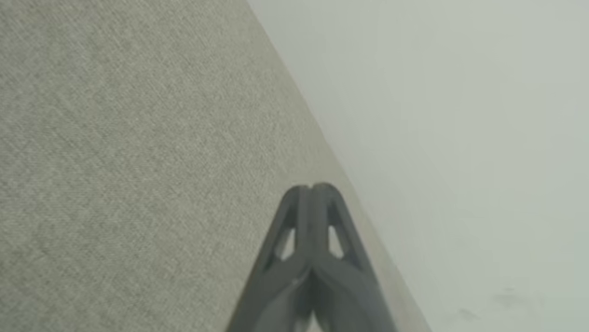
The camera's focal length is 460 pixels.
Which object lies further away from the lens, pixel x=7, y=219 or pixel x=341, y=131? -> Pixel x=341, y=131
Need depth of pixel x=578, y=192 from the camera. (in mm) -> 692 millimetres
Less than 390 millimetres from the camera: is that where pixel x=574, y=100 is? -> No
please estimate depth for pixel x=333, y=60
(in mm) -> 624 millimetres
